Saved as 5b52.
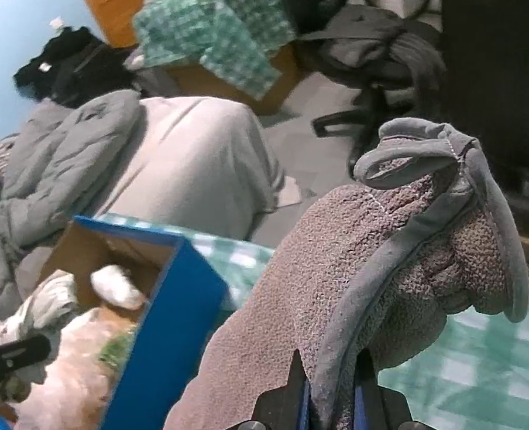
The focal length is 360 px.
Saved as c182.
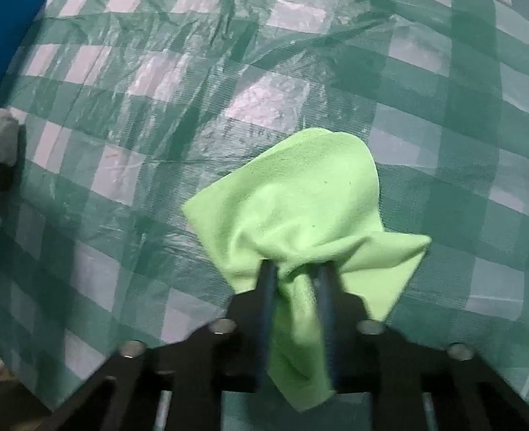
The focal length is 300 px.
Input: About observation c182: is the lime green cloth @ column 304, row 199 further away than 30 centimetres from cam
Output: No.
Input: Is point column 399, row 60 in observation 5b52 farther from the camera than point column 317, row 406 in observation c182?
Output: Yes.
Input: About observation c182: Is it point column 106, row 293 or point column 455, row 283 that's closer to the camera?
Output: point column 455, row 283
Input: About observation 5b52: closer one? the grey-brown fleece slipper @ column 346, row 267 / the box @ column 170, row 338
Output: grey-brown fleece slipper
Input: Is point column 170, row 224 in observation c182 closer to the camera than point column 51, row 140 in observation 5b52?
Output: Yes.
